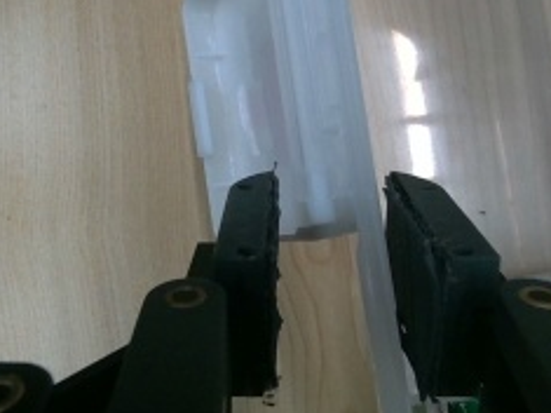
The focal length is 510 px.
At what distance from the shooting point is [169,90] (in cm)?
18.5

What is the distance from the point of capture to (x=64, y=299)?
7.33 inches

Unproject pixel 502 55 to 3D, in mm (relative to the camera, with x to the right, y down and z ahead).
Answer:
(81, -54, 177)

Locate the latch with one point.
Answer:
(245, 102)

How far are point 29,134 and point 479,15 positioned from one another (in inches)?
6.67

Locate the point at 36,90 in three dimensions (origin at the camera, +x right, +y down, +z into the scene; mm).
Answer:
(-88, -43, 188)

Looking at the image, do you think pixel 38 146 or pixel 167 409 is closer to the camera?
pixel 167 409

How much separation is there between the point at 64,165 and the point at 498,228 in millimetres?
157

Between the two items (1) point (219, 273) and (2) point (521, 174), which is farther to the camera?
(2) point (521, 174)

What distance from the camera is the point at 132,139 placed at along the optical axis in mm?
186

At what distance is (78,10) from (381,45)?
0.369ft

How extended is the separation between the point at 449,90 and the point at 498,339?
126 mm

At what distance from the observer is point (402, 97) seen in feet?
0.58

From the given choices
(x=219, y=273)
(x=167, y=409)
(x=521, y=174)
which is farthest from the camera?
(x=521, y=174)

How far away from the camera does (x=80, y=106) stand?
0.19m

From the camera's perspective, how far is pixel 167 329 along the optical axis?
0.220 ft

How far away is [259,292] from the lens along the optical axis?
0.259ft

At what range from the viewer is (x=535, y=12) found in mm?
176
